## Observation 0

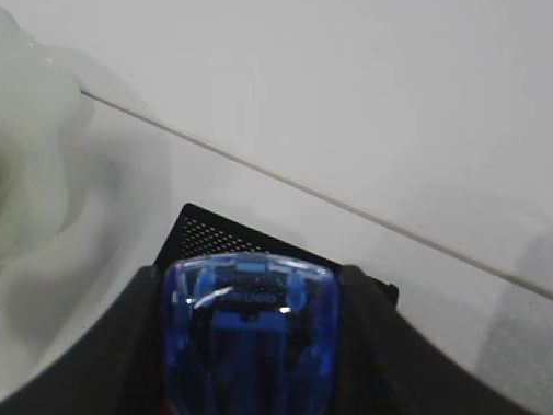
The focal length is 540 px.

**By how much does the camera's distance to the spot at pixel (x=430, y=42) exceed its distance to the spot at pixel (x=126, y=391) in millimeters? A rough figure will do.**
approximately 310mm

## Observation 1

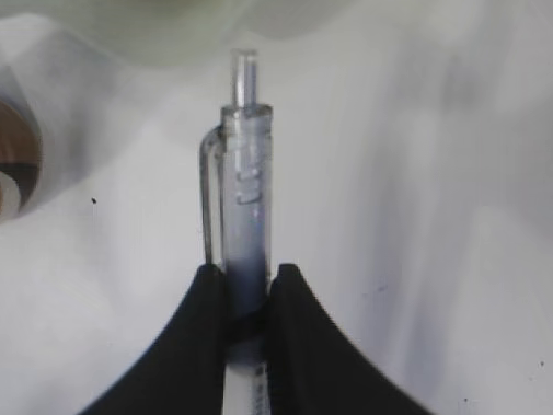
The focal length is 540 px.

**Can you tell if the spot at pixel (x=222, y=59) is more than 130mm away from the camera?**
yes

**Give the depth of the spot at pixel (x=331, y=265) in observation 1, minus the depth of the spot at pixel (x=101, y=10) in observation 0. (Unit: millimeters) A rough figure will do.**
-141mm

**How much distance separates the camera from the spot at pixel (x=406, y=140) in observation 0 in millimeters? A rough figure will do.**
approximately 339mm

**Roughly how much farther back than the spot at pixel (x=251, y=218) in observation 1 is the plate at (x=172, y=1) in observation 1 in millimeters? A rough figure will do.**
approximately 96mm

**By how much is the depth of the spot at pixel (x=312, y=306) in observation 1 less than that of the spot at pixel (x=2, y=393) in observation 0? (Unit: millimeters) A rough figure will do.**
133mm

